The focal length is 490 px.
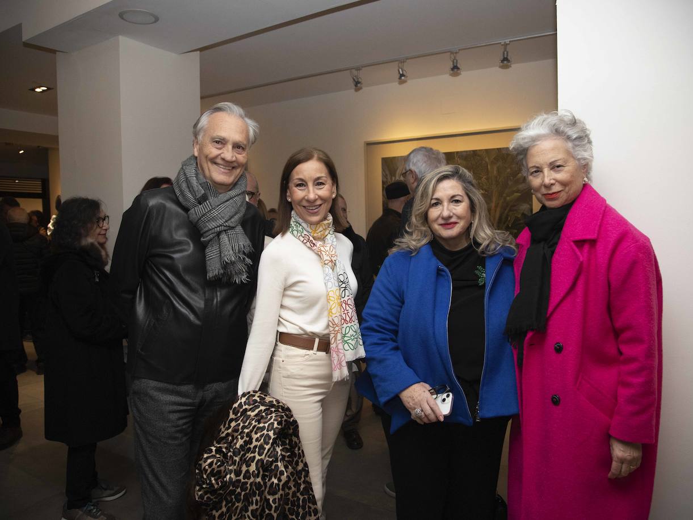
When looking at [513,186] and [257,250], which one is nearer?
[257,250]

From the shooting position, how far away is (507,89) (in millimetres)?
5470

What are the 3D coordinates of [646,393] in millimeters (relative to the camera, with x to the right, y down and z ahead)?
(898, 399, 1437)

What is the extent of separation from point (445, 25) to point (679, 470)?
3829 millimetres

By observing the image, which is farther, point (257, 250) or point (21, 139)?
point (21, 139)

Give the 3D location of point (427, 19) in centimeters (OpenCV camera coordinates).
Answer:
(70, -207, 419)

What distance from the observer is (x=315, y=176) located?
6.53ft

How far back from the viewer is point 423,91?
5956mm

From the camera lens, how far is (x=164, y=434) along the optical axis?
73.1 inches

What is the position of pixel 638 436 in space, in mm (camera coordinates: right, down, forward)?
(875, 527, 1436)

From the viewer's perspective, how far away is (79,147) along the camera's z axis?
164 inches

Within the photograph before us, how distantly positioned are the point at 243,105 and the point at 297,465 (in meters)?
6.68

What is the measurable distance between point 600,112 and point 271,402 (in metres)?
1.61

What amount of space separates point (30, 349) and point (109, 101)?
4903 mm

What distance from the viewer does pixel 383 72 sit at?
575 centimetres

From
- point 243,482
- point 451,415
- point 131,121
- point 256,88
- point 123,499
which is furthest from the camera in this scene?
point 256,88

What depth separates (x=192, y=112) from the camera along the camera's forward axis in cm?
434

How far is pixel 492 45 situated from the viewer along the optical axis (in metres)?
4.84

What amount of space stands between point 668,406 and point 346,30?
3.92 m

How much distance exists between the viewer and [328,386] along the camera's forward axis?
199 centimetres

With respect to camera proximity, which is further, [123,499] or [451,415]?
[123,499]

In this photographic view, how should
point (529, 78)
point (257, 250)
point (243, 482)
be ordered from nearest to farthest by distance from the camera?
point (243, 482) → point (257, 250) → point (529, 78)

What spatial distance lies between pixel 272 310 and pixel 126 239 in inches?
24.1
